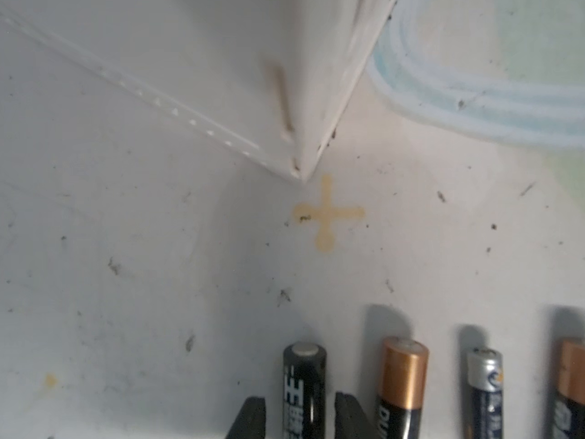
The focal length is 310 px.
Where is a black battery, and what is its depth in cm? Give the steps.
Position in the image: (303, 383)
Opposite edges: (282, 410), (325, 410)
Size in pixels = 325 - 282 = 43 px
Actual size ~ 1.3 cm
Distance = focal length * actual size / size in pixels = 310 * 1.3 / 43 = 9.4 cm
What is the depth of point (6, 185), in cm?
10.7
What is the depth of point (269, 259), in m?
0.104
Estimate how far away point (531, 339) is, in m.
0.101
